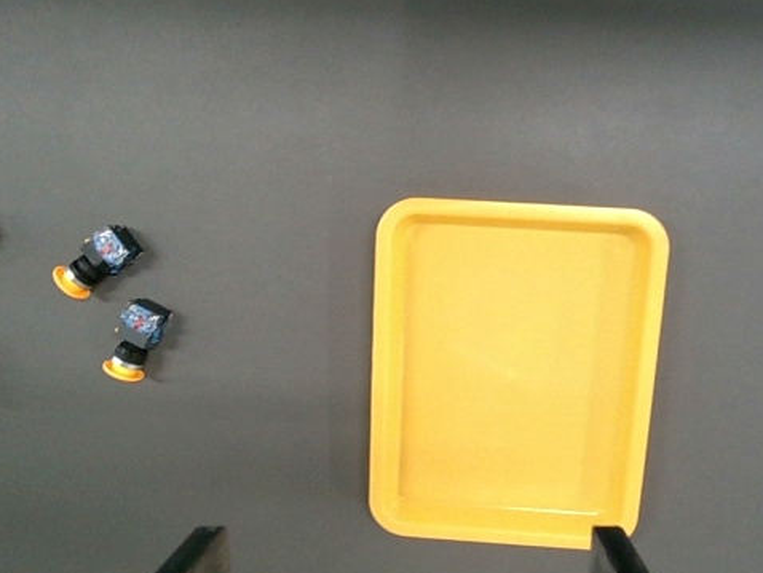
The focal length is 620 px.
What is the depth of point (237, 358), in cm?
63.4
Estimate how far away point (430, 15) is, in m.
0.563
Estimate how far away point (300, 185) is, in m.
0.598
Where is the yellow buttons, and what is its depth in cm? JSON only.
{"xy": [93, 259], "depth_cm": 59.6}
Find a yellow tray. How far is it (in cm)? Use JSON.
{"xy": [517, 367], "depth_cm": 61.3}
